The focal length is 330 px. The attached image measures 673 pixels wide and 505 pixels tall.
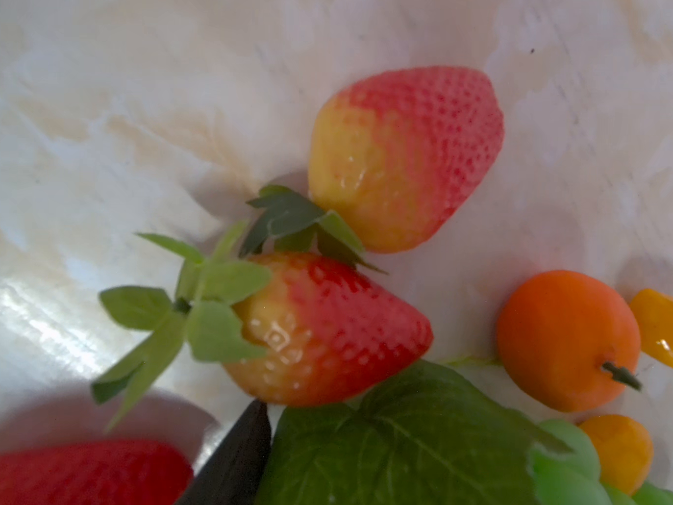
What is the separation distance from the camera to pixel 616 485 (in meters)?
0.124

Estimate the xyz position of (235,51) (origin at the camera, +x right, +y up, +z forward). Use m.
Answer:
(-0.026, 0.049, 0.084)

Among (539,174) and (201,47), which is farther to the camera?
(539,174)

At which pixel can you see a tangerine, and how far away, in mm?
[569, 340], 97 mm

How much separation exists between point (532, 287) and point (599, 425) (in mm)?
69

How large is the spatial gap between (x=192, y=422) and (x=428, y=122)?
0.326 feet

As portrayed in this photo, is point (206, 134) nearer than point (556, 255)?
Yes

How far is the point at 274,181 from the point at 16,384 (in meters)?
0.079

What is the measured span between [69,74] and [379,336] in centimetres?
9.2

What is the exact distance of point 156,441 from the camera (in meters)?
0.095

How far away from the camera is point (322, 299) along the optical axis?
0.067m

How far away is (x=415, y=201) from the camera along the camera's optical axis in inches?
2.87

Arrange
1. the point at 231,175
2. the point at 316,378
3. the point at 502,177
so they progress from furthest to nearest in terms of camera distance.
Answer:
the point at 502,177, the point at 231,175, the point at 316,378

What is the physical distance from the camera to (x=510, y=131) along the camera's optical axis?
0.357 ft

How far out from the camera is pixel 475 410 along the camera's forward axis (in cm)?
8.5

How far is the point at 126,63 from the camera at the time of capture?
0.080m

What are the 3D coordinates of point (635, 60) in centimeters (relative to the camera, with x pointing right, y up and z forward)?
(11.5, 6.9, 11.8)

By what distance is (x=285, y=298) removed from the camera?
6.4 cm
